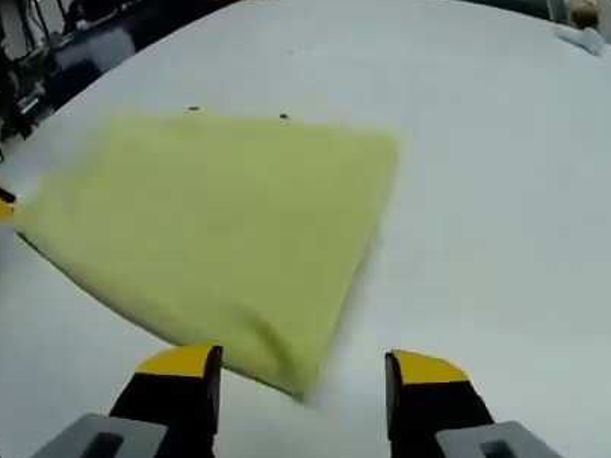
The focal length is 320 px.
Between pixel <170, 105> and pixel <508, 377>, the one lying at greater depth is pixel <170, 105>.
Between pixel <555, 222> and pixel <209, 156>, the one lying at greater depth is pixel <209, 156>.
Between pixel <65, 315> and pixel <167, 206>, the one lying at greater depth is pixel <167, 206>.
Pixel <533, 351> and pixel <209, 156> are 11.4 inches apart.
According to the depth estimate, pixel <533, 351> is 5.3 inches from the camera.
